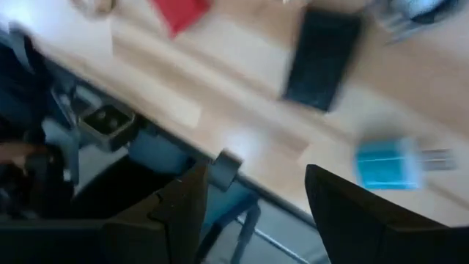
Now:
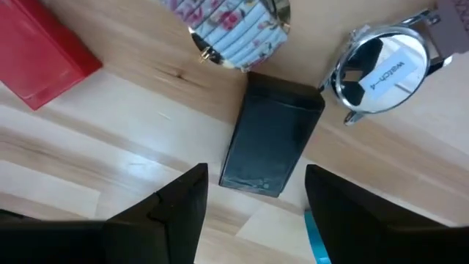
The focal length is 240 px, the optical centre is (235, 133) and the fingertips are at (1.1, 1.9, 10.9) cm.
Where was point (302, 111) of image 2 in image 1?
[345, 32]
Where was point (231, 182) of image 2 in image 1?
[290, 99]
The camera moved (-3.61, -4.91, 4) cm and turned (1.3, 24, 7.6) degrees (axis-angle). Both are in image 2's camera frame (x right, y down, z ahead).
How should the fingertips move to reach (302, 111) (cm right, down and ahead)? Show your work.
Match in image 1: (345, 32)
Lens distortion: small
Corrected for the turn = (345, 32) rotated by (-1.3, -24, -7.6) degrees = (225, 40)
Disparity in x = 225 - 302 = -77 px
Pixels from centre = 225 - 235 = -10 px
Depth = (focal length * move right - pixels from centre * move ahead) / disparity = (240 * (-3.61) - (-10) * 4) / (-77) = (-866.4 - (-40)) / (-77) = -826.4 / (-77) = 10.7 cm
Right of the camera = (x - centre x) * depth / focal length = (302 - 235) * 10.7 / 240 = 3.0 cm
Down from the camera = (y - centre y) * depth / focal length = (111 - 133) * 10.7 / 240 = -1.0 cm
Offset = (right, down, depth) - fingertips = (3.0, -1.0, 10.7) - (1.1, 1.9, 10.9) = (1.9, -2.9, -0.2) cm
Between the fingers? no
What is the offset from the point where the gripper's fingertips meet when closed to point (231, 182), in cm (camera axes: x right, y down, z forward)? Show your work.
Match in image 1: (290, 99)
Lens distortion: small
Corrected for the turn = (290, 99) rotated by (-1.3, -24, -7.6) degrees = (184, 104)
Disparity in y = 104 - 182 = -78 px
Pixels from centre = 104 - 133 = -29 px
Depth = (focal length * move down - pixels from centre * move ahead) / disparity = (240 * (-4.91) - (-29) * 4) / (-78) = (-1178.4 - (-116)) / (-78) = -1062.4 / (-78) = 13.6 cm
Right of the camera = (x - centre x) * depth / focal length = (231 - 235) * 13.6 / 240 = -0.2 cm
Down from the camera = (y - centre y) * depth / focal length = (182 - 133) * 13.6 / 240 = 2.8 cm
Offset = (right, down, depth) - fingertips = (-0.2, 2.8, 13.6) - (1.1, 1.9, 10.9) = (-1.3, 0.9, 2.7) cm
Between the fingers? no
